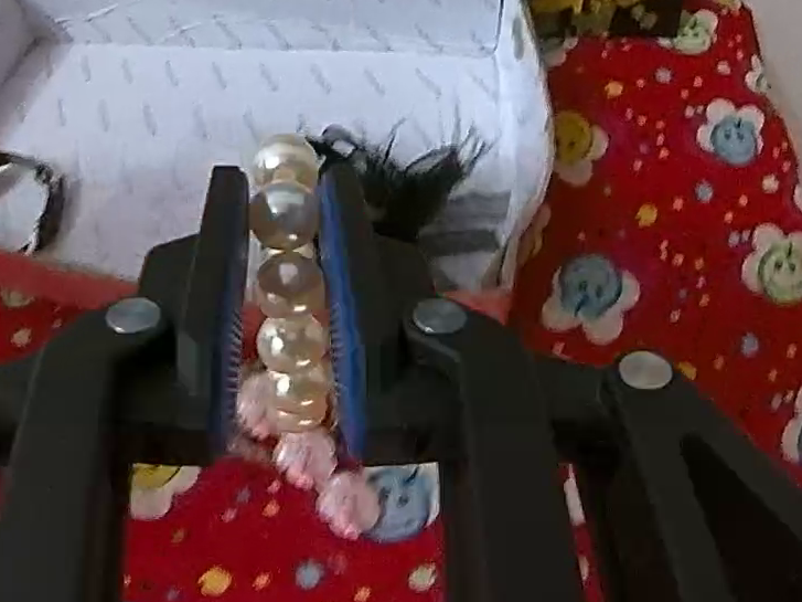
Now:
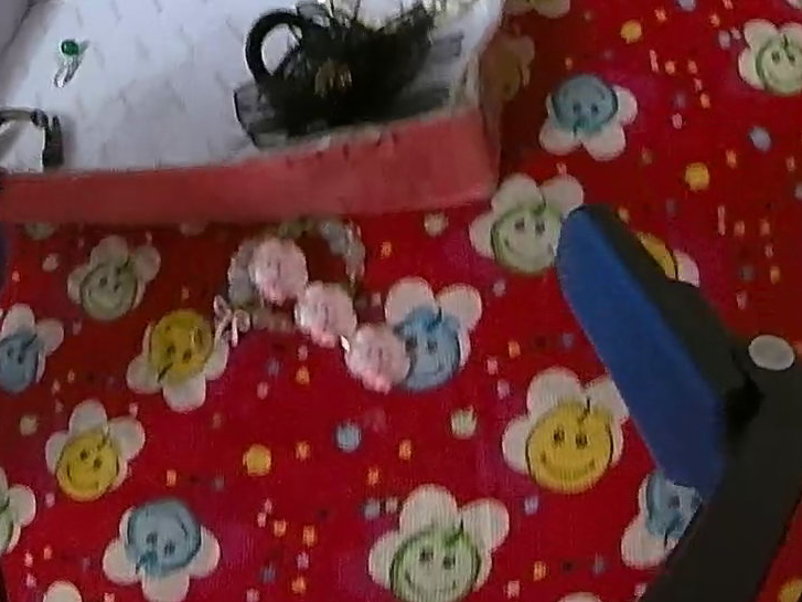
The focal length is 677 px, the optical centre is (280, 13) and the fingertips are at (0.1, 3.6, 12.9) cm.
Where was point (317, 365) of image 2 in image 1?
[288, 501]
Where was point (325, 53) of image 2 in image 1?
[350, 185]
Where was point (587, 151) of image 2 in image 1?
[585, 333]
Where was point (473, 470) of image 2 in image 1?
out of view
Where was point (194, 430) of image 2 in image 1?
[154, 540]
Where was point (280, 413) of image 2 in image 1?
[244, 541]
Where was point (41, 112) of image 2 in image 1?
[43, 165]
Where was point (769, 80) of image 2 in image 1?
[767, 286]
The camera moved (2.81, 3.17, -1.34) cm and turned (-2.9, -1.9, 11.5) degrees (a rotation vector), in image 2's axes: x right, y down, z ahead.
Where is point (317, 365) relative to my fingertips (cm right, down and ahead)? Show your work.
Same point in image 1: (288, 501)
Lens distortion: too large to triangulate
Depth by eye ≈ 20.7 cm
Right of the camera ≈ 1.3 cm
Down from the camera ≈ 11.9 cm
From the fingertips = (right, down, depth) − fingertips = (1.3, 11.9, 20.7) − (0.1, 3.6, 12.9) = (1.2, 8.3, 7.8) cm
Between the fingers? no
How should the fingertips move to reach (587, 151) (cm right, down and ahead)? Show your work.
Same point in image 1: (585, 333)
Lens distortion: too large to triangulate
Depth by eye ≈ 22.8 cm
Right of the camera ≈ 11.3 cm
Down from the camera ≈ 5.1 cm
From the fingertips = (right, down, depth) − fingertips = (11.3, 5.1, 22.8) − (0.1, 3.6, 12.9) = (11.2, 1.5, 9.9) cm
Between the fingers? no
